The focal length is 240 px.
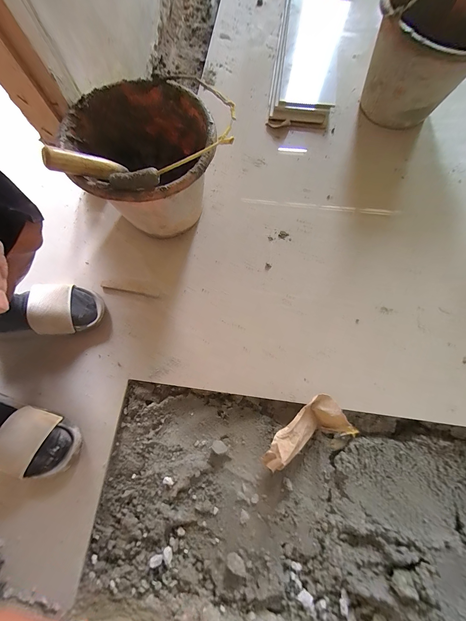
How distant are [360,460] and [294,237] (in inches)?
19.26

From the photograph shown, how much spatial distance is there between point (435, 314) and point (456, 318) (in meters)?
0.044

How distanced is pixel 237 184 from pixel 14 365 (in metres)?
0.669

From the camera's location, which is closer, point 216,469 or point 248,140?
point 216,469

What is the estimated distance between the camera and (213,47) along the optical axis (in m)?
0.801

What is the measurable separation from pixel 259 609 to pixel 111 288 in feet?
2.192

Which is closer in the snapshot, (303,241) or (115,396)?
(115,396)

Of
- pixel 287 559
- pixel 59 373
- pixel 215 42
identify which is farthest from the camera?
pixel 215 42

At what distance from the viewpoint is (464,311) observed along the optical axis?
20.31 inches

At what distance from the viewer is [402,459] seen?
46.1 centimetres

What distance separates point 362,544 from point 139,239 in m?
0.784

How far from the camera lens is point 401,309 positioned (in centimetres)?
51.9

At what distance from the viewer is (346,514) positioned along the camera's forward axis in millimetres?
439

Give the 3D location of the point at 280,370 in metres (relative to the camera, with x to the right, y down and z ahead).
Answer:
(0.099, 0.125, 0.494)

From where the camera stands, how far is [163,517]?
438mm

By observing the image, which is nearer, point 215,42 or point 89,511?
point 89,511

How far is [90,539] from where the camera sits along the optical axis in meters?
0.431

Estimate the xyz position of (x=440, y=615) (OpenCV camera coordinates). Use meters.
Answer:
(0.341, 0.501, 0.391)

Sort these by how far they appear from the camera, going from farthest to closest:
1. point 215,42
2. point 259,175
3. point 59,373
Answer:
point 215,42
point 259,175
point 59,373

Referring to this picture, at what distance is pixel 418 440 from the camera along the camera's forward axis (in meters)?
0.466

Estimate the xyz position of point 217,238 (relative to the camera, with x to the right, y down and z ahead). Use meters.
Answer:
(-0.039, -0.176, 0.580)

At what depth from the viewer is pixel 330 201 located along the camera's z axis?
0.606m

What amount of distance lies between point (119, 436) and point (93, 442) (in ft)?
0.146
